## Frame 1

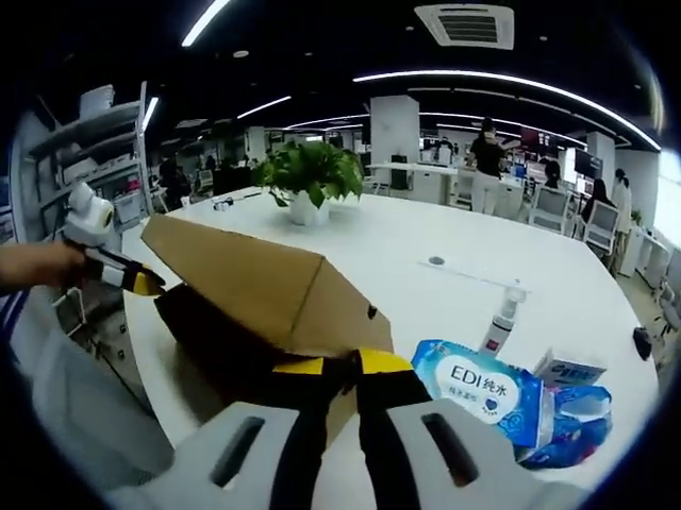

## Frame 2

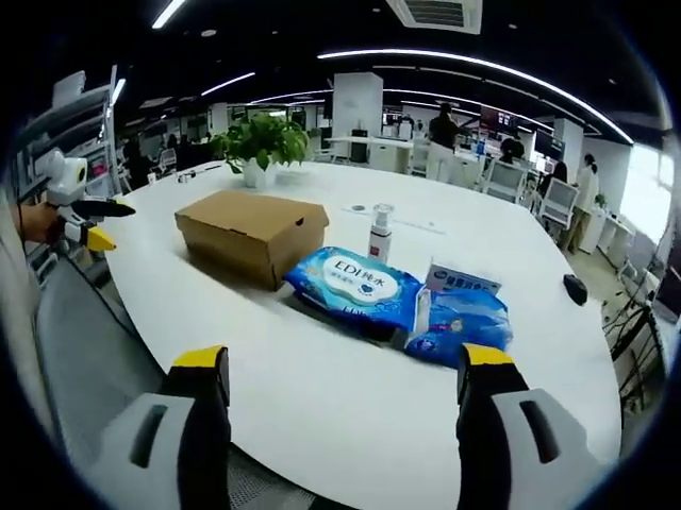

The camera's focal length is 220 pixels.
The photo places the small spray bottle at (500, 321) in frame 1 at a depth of 195 millimetres.
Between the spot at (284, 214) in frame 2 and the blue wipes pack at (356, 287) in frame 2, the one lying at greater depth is the spot at (284, 214) in frame 2.
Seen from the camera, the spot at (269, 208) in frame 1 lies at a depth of 1014 millimetres.
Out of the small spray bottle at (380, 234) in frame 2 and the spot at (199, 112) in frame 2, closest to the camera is the small spray bottle at (380, 234) in frame 2.
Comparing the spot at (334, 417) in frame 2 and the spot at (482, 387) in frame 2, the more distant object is the spot at (334, 417) in frame 2.
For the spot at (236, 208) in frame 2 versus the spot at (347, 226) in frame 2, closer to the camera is the spot at (236, 208) in frame 2.
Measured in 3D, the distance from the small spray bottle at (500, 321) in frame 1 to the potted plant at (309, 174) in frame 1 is 604 millimetres.
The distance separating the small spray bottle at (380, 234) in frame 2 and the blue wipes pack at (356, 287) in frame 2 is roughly 91 millimetres.
